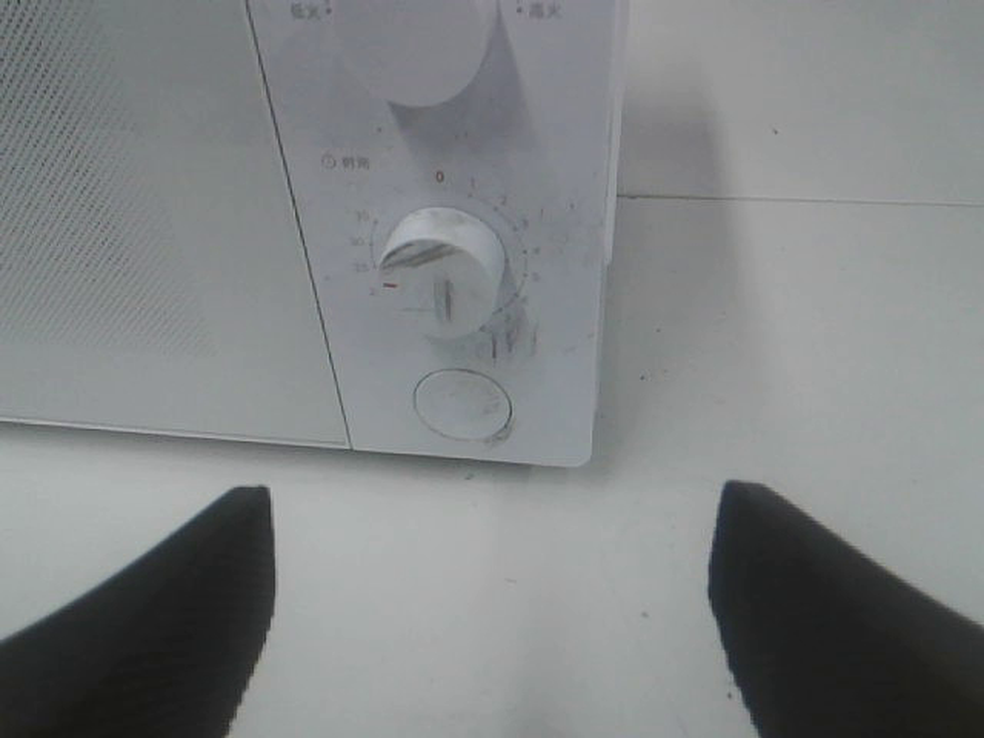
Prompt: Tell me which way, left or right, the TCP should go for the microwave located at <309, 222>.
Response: left

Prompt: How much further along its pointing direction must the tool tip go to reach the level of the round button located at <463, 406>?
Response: 148 mm

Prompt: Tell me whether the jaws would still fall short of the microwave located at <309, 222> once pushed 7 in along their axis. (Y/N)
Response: N

